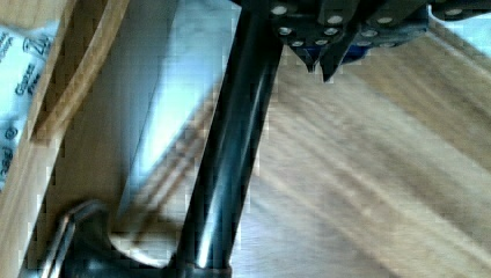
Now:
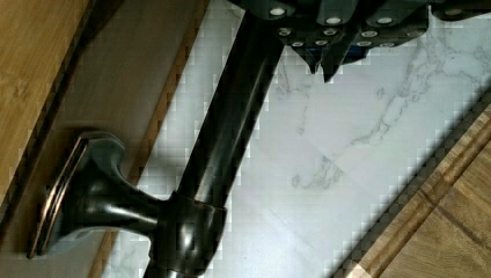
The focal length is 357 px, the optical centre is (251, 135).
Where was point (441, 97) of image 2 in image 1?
[206, 58]
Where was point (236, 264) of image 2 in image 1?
out of view
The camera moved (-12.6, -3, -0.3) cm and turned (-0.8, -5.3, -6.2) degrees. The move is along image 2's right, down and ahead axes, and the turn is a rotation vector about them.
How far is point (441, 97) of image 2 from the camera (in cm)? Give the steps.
In image 1: (206, 58)
Lens distortion: small
Without the rotation = (206, 58) rotated by (0.8, 5.3, 6.2) degrees = (248, 51)
Disparity in x = 248 − 441 = -193 px
Pixels from centre = 248 − 251 = -3 px
Depth = (focal length × move right − pixels from centre × move ahead) / disparity = (357 × (-12.6) − (-3) × (-0.3)) / (-193) = (-4498.2 − 0.9) / (-193) = -4499.1 / (-193) = 23.3 cm
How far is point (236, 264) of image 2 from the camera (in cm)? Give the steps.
In image 1: out of view, so can't triangulate
Depth by eye ≈ 22.5 cm
